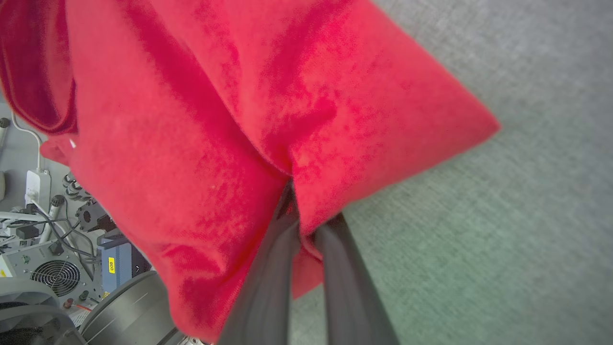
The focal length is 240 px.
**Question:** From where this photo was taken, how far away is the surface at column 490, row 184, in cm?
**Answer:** About 8.0 centimetres

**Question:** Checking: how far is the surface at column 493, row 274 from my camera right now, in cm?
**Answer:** About 8.4 centimetres

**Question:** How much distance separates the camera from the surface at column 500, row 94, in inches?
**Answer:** About 3.0 inches

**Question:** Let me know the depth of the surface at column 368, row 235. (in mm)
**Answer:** About 97 millimetres

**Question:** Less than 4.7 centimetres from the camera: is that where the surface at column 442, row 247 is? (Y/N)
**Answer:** N

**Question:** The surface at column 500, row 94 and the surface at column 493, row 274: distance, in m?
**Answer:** About 0.064 metres

